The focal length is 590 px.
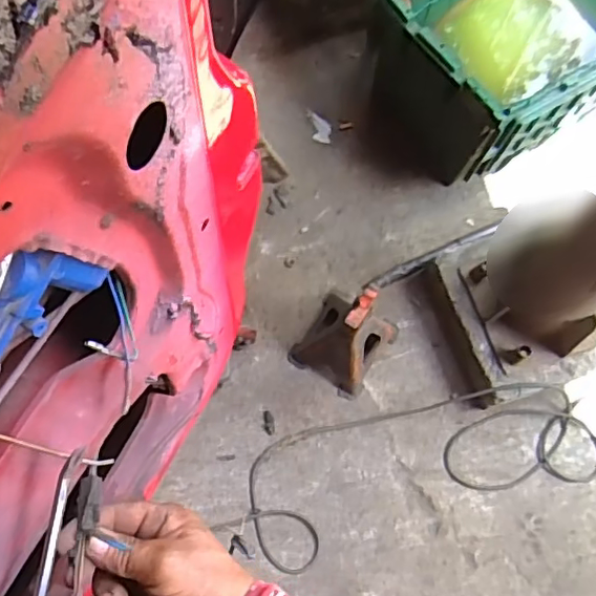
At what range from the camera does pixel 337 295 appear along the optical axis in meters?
1.429

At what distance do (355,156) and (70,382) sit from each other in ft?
4.729

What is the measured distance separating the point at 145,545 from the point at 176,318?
0.148 metres

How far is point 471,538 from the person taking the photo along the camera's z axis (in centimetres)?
127.6

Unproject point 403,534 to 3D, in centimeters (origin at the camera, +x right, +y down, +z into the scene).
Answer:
(22.7, 51.6, 125.8)

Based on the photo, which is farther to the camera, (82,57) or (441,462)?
(441,462)

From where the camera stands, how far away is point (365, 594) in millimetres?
1199

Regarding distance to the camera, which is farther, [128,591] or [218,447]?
[218,447]

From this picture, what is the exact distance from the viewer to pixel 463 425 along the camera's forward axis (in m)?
1.368

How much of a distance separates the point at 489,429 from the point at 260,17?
121.2cm

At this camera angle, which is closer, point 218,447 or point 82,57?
point 82,57

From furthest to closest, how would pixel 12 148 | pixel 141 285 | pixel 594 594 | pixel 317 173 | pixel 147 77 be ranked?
pixel 317 173 > pixel 594 594 > pixel 141 285 > pixel 147 77 > pixel 12 148

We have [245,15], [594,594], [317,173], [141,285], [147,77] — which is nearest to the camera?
[147,77]

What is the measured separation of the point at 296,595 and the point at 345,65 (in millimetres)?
1360

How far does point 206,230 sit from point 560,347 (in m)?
1.125

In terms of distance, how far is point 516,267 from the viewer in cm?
128.3

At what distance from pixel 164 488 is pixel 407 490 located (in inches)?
21.09

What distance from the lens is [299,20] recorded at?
168.9 cm

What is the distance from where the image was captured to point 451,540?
126.9cm

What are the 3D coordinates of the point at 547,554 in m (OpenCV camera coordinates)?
(0.538, 0.561, 1.284)

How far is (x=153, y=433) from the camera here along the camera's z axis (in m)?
0.530

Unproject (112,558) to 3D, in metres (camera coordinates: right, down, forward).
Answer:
(-0.118, 0.166, 0.350)

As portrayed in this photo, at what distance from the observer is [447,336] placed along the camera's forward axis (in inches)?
55.69
